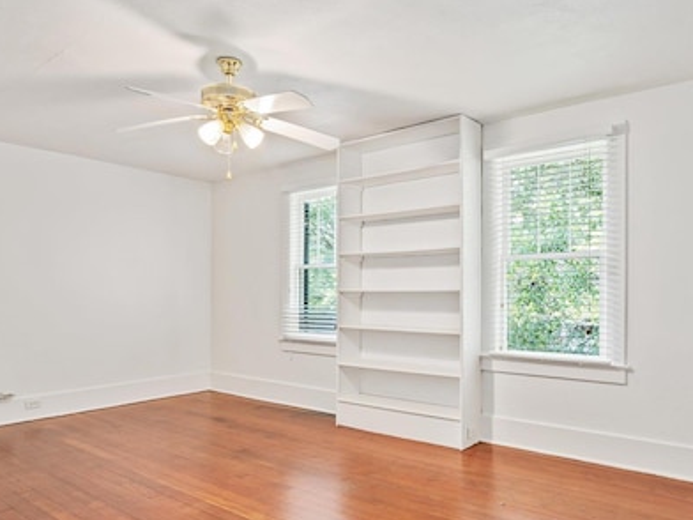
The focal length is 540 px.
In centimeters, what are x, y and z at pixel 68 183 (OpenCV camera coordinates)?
(-287, -78, 592)

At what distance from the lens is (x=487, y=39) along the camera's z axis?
120 inches

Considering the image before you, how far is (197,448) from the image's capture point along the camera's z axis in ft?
14.4

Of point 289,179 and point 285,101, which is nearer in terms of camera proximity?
point 285,101

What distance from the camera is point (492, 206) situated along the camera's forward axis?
4.48 metres

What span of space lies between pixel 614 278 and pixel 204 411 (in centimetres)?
422

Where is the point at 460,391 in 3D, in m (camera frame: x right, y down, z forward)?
(0.93, 1.07, 4.26)

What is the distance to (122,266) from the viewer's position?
249 inches

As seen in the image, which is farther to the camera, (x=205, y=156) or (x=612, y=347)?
(x=205, y=156)

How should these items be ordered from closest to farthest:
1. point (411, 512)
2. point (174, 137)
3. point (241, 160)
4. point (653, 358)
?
point (411, 512)
point (653, 358)
point (174, 137)
point (241, 160)

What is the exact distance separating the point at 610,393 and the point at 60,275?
5325 mm

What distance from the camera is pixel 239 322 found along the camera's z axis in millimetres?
6742

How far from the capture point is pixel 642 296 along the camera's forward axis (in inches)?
144

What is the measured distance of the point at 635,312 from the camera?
3.67 metres

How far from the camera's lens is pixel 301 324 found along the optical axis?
6.10 meters

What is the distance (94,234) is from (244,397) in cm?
246

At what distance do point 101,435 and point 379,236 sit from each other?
305 cm

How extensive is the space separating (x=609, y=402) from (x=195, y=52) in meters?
3.58

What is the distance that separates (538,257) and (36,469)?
399cm

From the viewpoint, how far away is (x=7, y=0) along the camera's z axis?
9.14 ft

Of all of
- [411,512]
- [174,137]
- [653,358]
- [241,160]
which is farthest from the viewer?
[241,160]

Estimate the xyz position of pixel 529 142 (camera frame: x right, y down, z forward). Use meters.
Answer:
(1.46, -0.93, 4.25)

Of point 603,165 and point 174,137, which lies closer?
point 603,165
